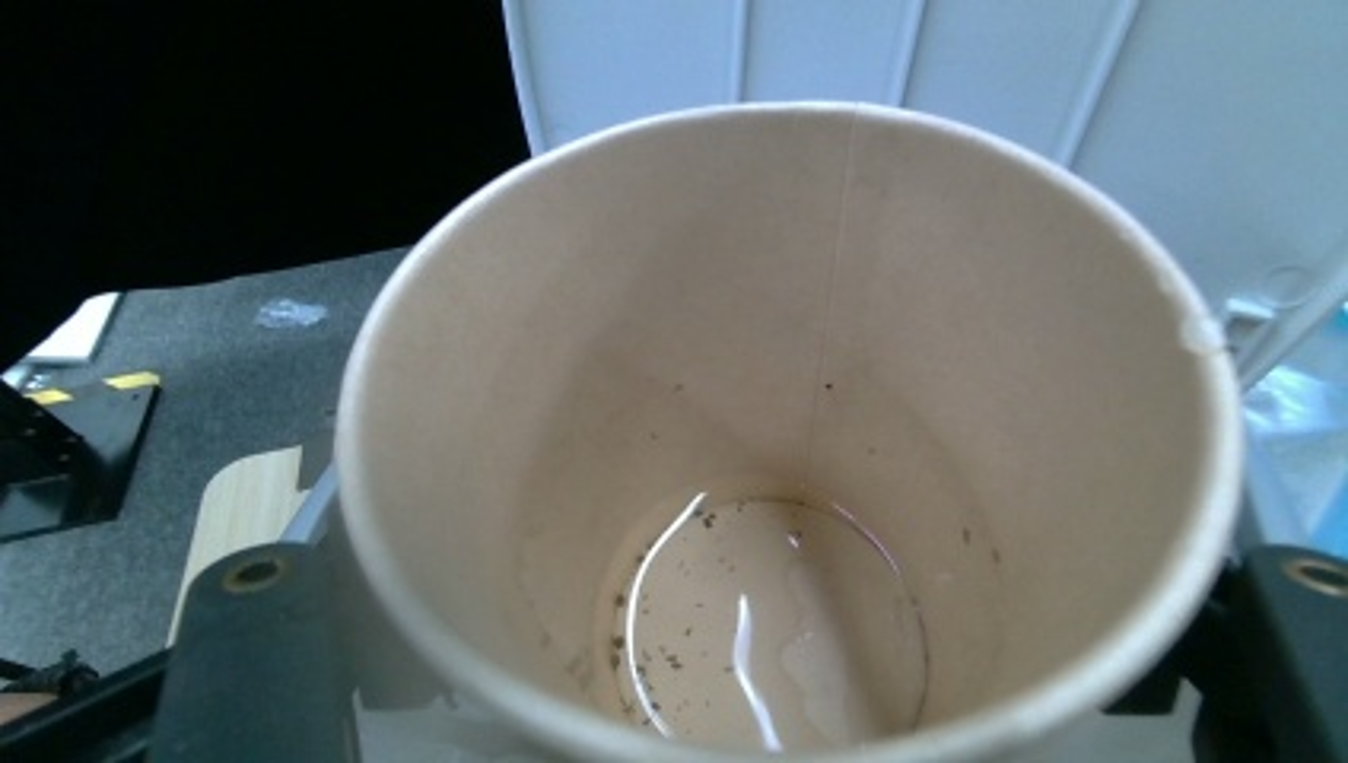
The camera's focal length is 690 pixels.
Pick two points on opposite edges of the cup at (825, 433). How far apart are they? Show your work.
True span ≈ 8.7 cm
Edges: (338, 433), (1241, 433)
Span in pixels = 1241 - 338 = 903 px
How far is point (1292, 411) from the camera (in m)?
0.145
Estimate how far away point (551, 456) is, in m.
0.128
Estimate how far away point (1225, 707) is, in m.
0.064
